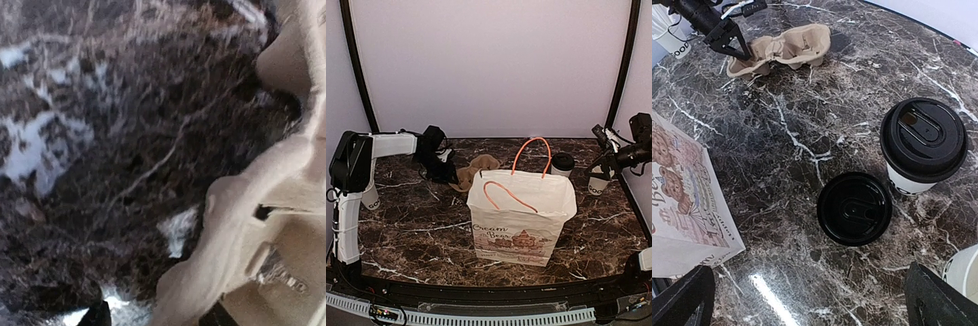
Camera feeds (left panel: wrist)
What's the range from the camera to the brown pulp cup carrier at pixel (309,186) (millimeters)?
Looks like 76 mm.
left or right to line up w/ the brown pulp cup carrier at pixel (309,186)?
Right, no doubt.
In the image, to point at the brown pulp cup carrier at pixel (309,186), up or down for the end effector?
Go up to aim at the brown pulp cup carrier at pixel (309,186).
